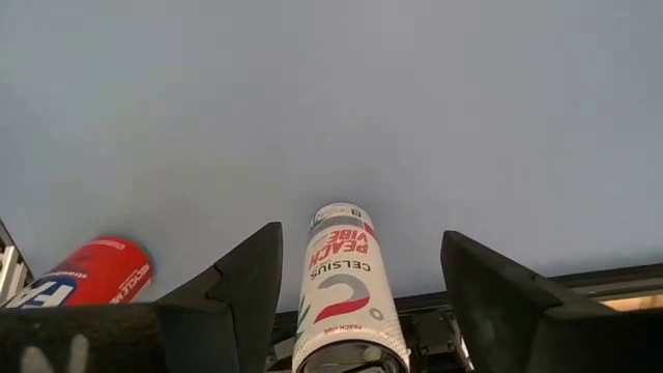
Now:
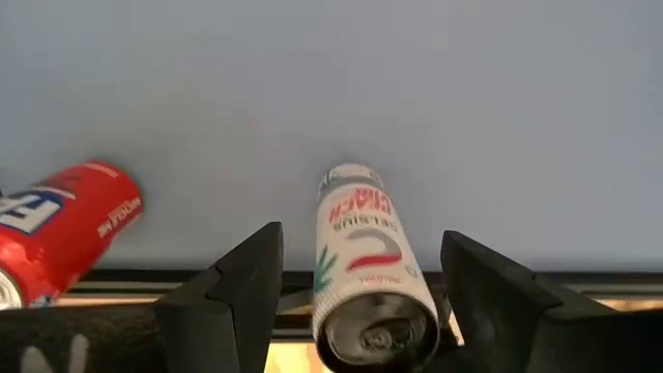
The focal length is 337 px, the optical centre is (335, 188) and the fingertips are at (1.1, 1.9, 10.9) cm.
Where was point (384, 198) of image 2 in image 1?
[363, 236]
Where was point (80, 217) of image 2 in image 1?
[92, 293]
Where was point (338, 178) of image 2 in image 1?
[321, 221]
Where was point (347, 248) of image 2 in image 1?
[319, 297]
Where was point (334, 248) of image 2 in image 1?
[308, 298]
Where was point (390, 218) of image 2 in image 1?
[364, 257]
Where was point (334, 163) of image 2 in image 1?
[321, 203]
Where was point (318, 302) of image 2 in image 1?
[295, 351]
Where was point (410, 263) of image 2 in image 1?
[379, 304]
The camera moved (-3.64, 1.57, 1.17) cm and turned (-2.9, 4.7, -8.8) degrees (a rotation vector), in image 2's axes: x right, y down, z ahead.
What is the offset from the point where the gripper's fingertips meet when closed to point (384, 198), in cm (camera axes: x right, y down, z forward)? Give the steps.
Same point in image 1: (363, 236)
Lens distortion: small
With the camera's turn undone = (363, 236) rotated by (2.9, -4.7, 8.8) degrees = (329, 220)
Disparity in x = 329 − 384 = -55 px
Pixels from centre = 329 − 335 = -6 px
Depth = (focal length × move right − pixels from centre × move ahead) ÷ disparity = (337 × (-3.64) − (-6) × 1.17) ÷ (-55) = (-1226.68 − (-7.02)) ÷ (-55) = -1219.66 ÷ (-55) = 22.2 cm
Right of the camera = (x − centre x) × depth ÷ focal length = (384 − 335) × 22.2 ÷ 337 = 3.2 cm
Down from the camera = (y − centre y) × depth ÷ focal length = (198 − 188) × 22.2 ÷ 337 = 0.7 cm
From the fingertips = (right, down, depth) − fingertips = (3.2, 0.7, 22.2) − (1.1, 1.9, 10.9) = (2.1, -1.2, 11.3) cm
Is that point where the fingertips would close? no
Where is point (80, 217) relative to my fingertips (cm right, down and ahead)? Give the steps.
Same point in image 1: (92, 293)
Lens distortion: small
With the camera's turn undone = (92, 293) rotated by (2.9, -4.7, 8.8) degrees = (38, 239)
Disparity in x = 38 − 80 = -42 px
Pixels from centre = 38 − 335 = -297 px
Depth = (focal length × move right − pixels from centre × move ahead) ÷ disparity = (337 × (-3.64) − (-297) × 1.17) ÷ (-42) = (-1226.68 − (-347.49)) ÷ (-42) = -879.19 ÷ (-42) = 20.9 cm
Right of the camera ≈ -16.0 cm
Down from the camera ≈ 1.8 cm
From the fingertips = (right, down, depth) − fingertips = (-16.0, 1.8, 20.9) − (1.1, 1.9, 10.9) = (-17.1, -0.1, 10.0) cm
Is that point where the fingertips would close? no
